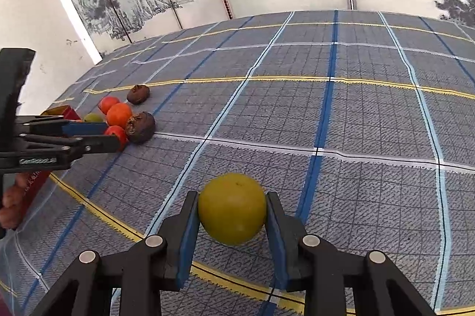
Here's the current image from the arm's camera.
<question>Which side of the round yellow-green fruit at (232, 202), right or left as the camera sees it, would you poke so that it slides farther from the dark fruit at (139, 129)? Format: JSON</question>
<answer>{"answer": "left"}</answer>
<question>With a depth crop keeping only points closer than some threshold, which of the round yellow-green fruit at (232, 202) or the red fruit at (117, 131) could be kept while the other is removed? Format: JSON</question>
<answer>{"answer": "the round yellow-green fruit"}</answer>
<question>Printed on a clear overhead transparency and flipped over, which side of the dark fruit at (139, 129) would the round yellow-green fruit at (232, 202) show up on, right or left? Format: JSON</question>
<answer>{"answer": "left"}</answer>
